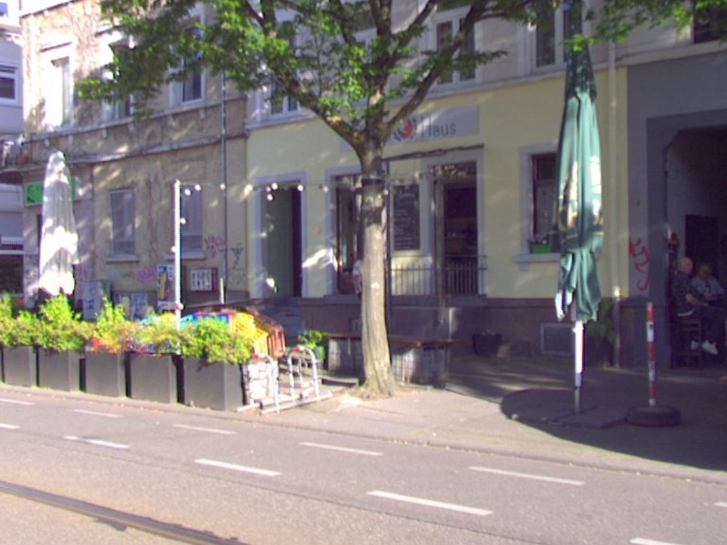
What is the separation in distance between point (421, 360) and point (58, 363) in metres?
5.30

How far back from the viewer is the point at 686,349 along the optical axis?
1432 cm

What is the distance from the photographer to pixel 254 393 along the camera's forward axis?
459 inches

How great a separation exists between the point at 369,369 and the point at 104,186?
12.3m

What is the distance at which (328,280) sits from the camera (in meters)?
18.9

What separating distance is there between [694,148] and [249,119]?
30.8 feet

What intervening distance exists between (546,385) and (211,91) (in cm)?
1187

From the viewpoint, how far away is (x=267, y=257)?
20274 mm

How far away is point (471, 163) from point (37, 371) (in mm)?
9898

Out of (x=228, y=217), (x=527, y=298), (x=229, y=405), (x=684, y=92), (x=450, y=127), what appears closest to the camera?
(x=229, y=405)

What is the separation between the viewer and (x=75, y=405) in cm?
1178

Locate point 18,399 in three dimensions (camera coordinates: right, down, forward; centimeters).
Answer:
(-467, 167, 1254)

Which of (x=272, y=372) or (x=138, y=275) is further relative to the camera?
(x=138, y=275)

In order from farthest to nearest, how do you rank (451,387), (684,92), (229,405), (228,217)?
1. (228,217)
2. (684,92)
3. (451,387)
4. (229,405)

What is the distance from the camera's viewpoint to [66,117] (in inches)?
1012

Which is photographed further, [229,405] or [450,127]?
[450,127]

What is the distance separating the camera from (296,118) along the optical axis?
19365 millimetres

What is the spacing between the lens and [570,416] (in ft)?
31.8

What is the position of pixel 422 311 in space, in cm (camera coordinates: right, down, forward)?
(101, 65, 1599)

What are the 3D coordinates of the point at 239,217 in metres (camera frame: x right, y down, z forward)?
(-2.75, -1.17, 20.50)

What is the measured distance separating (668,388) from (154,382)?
6.58 meters

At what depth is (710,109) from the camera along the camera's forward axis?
14010 millimetres

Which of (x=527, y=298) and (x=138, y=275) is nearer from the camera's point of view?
(x=527, y=298)
